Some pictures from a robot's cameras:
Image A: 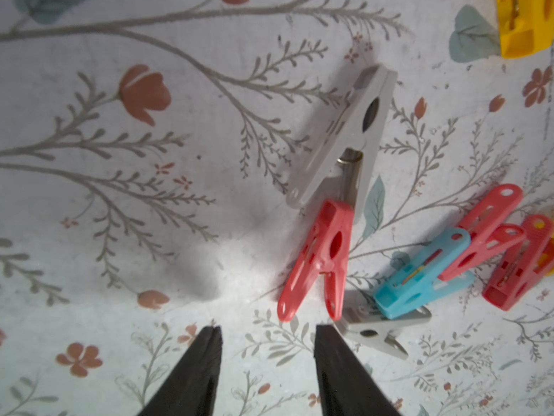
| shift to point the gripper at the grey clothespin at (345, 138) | Right: 0.024 m and up: 0.069 m. |
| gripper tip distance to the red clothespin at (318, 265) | 0.032 m. |
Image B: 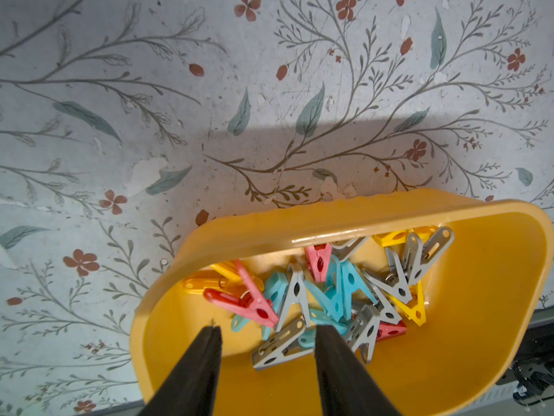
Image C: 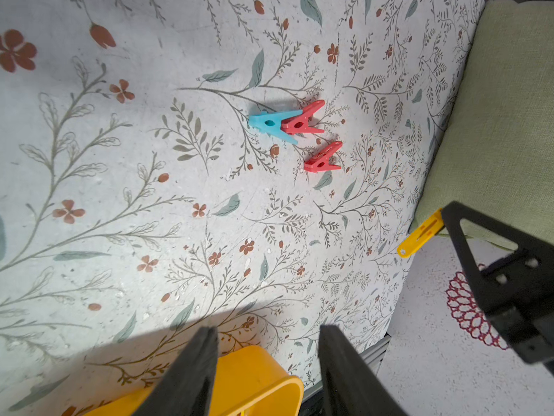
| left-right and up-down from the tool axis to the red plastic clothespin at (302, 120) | Right: 0.027 m and up: 0.051 m. |
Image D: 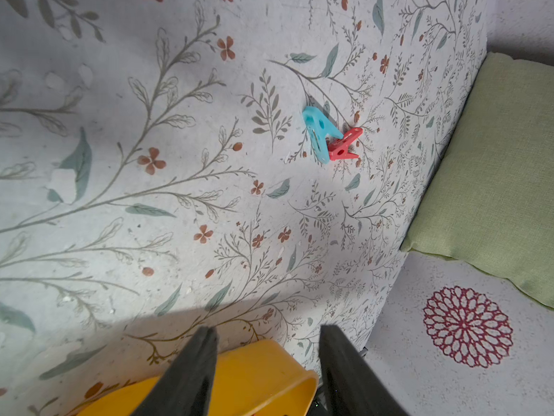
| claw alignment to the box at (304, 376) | Right: 0.029 m and down: 0.158 m. |
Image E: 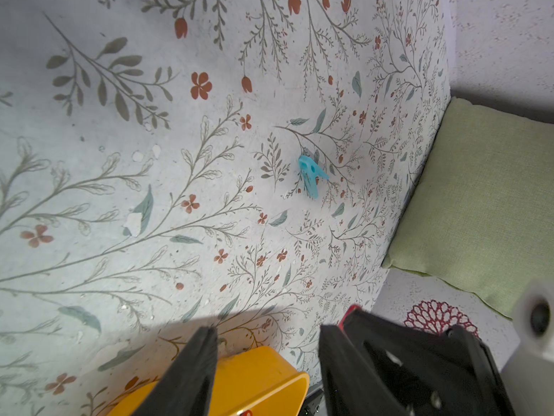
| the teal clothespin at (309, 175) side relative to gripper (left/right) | Right. |
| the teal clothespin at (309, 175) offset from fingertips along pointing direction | 0.188 m. |
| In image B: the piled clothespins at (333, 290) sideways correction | Right: 0.047 m. |
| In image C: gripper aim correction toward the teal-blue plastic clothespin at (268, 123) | Left: 0.005 m and up: 0.051 m. |
